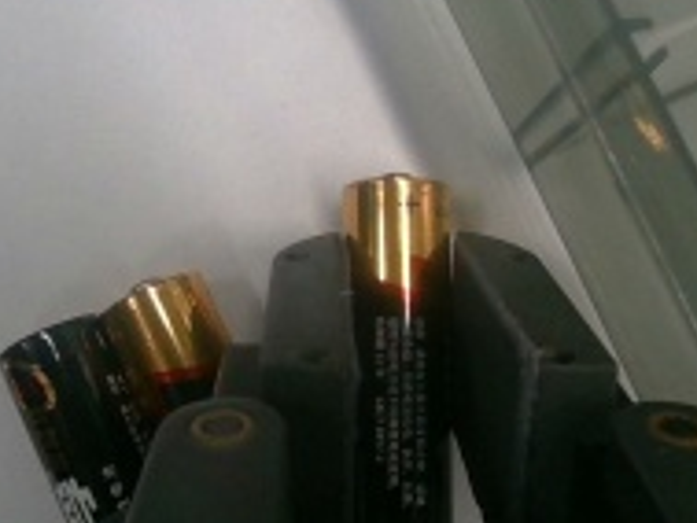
Is the gap between the camera and point (57, 384) smaller than 6 inches?
(A) No
(B) Yes
Answer: B
For this image, determine the depth of point (529, 473).
(A) 2.9 inches
(B) 5.2 inches
Answer: A
Work out how far point (566, 149) is from the camera's viewpoint.
(A) 5.5 inches
(B) 3.6 inches
(C) 8.3 inches
Answer: B
Is the gap between the camera and point (684, 60) smaller than 3 inches?
(A) No
(B) Yes
Answer: A
How far do you reckon point (507, 465) is from point (566, 149)?
(A) 3.1 inches
(B) 1.5 inches
(C) 4.5 inches
(D) 2.1 inches
Answer: B
what depth is point (529, 68) at
(A) 3.6 inches
(B) 1.9 inches
Answer: A
From the camera's point of view, is point (507, 465) or point (204, 303) farther away?
(A) point (204, 303)
(B) point (507, 465)
Answer: A
